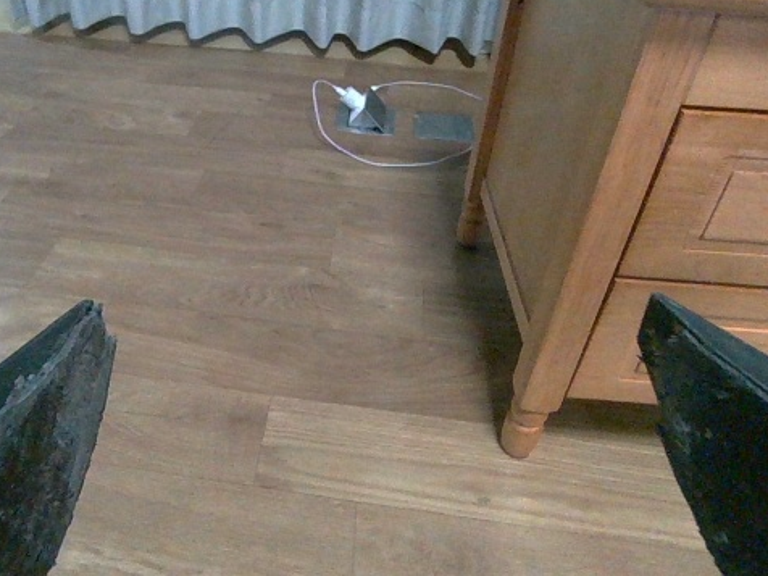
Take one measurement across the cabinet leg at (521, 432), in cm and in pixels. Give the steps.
Actual span ≈ 3.7 cm
Endpoints: (502, 427), (539, 438)
Span in the image = sqrt((539 - 502)^2 + (438 - 427)^2) = 39 px
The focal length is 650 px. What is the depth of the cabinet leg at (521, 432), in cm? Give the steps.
Depth = focal length * actual span / span in the image = 650 * 3.7 / 39 = 61.7 cm
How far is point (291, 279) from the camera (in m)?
0.913
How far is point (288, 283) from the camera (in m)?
0.909
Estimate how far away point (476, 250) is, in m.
0.985
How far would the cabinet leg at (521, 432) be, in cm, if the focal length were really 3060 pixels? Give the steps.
Depth = focal length * actual span / span in the image = 3060 * 3.7 / 39 = 290.3 cm
